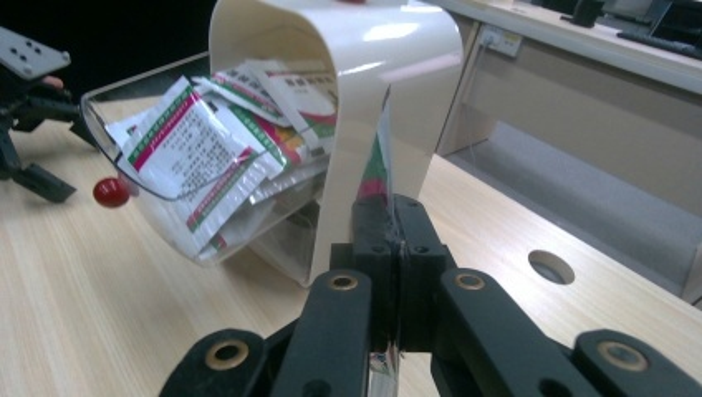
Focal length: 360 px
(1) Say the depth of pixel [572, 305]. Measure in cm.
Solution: Somewhere near 34.9cm.
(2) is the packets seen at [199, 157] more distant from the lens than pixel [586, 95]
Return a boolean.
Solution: false
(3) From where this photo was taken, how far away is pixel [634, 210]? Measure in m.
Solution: 1.870m.
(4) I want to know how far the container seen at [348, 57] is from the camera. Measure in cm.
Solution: Around 19.3cm.
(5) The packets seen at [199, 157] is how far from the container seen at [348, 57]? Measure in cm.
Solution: 9.9cm
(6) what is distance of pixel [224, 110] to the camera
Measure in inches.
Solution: Somewhere near 8.6in.
